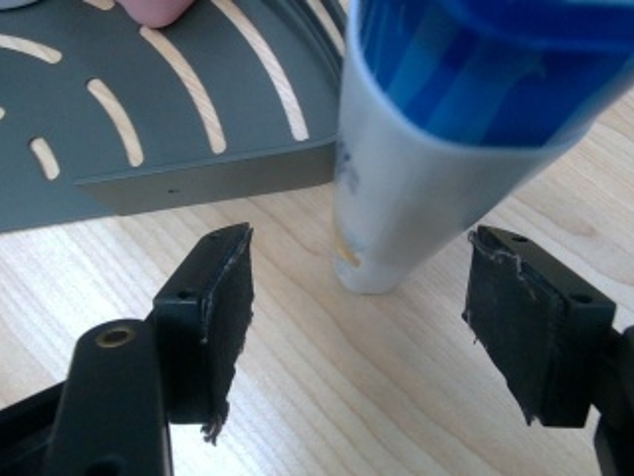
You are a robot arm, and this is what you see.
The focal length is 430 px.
What is the true 3D distance from pixel 88,92 to pixel 224,284? Roughly is fine.
Answer: Around 7 inches.
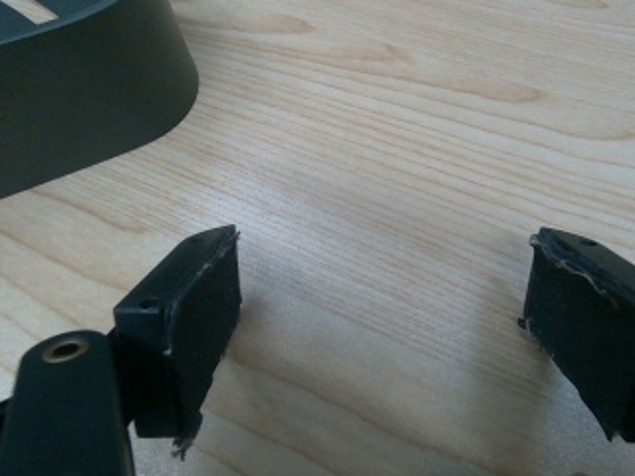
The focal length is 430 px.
What is the true 3D distance from pixel 243,157 to pixel 433,417? Roughly is fine.
Answer: Around 3 inches.
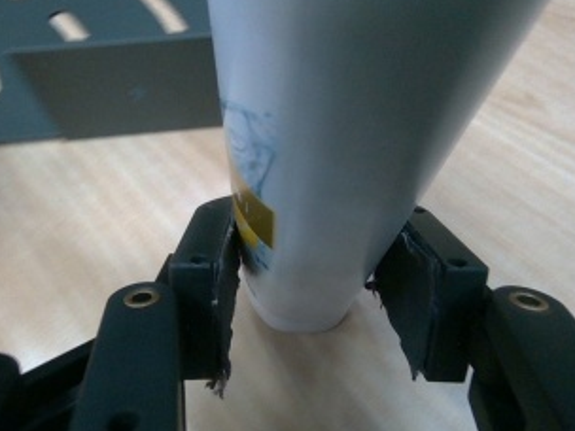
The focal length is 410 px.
What is the true 3D distance from pixel 142,86 to pixel 555,275? Roughly is fine.
Answer: Around 6 inches.
